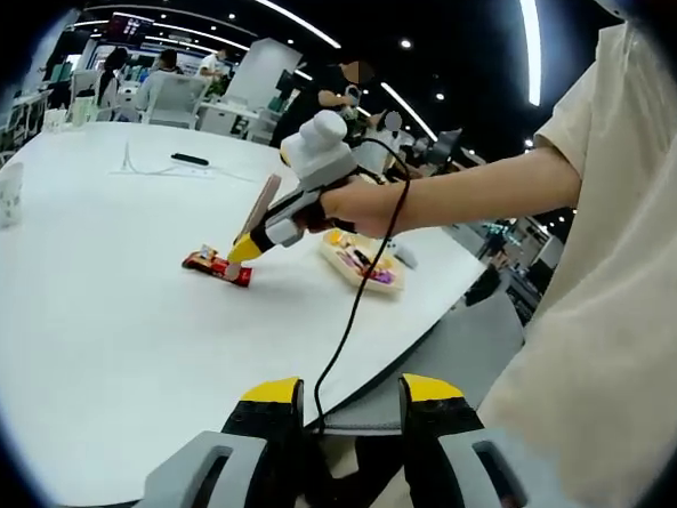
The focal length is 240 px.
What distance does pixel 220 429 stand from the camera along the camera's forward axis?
0.479 ft

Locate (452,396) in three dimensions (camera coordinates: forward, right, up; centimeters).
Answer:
(7.7, 4.6, -5.7)

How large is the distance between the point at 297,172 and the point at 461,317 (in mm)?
467

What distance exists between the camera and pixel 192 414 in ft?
0.469

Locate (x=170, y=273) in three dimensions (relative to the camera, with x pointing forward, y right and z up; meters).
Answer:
(0.254, -0.214, -0.022)

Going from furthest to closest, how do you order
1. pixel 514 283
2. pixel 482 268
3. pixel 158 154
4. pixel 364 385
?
1. pixel 514 283
2. pixel 482 268
3. pixel 158 154
4. pixel 364 385

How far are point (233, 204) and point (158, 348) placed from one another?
0.369 m

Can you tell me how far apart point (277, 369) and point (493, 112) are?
187.08 inches

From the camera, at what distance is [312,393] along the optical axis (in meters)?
0.225

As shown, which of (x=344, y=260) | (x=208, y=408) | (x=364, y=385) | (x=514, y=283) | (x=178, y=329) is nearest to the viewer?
(x=208, y=408)

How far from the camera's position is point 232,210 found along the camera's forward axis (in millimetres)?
460

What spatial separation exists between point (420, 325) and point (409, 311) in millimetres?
41

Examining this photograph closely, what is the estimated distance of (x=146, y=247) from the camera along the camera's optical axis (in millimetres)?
260

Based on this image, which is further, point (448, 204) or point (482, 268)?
point (482, 268)

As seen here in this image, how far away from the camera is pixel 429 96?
3980 mm

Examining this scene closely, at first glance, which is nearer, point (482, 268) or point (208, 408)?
point (208, 408)

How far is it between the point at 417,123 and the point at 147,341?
5943 mm

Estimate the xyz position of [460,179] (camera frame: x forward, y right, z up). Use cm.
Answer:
(23.2, 13.3, 8.3)

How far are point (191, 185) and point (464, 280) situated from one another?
985 millimetres

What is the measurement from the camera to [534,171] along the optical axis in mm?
197

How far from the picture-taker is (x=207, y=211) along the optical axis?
410 mm

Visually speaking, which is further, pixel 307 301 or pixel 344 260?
pixel 344 260

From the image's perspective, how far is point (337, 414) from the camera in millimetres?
219
